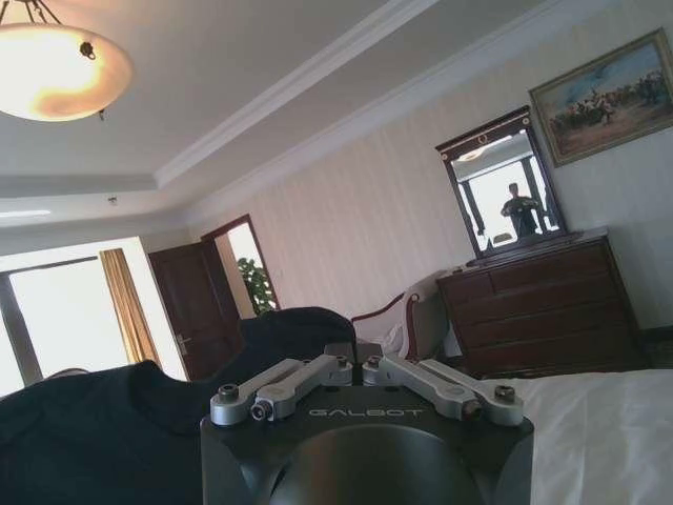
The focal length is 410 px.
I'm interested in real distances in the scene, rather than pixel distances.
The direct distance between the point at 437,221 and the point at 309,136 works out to 143.3 cm.
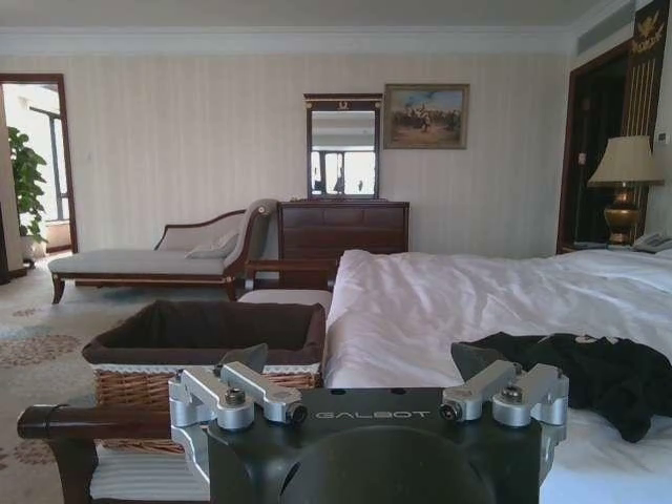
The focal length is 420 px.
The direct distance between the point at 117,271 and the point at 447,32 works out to 349.7 cm.
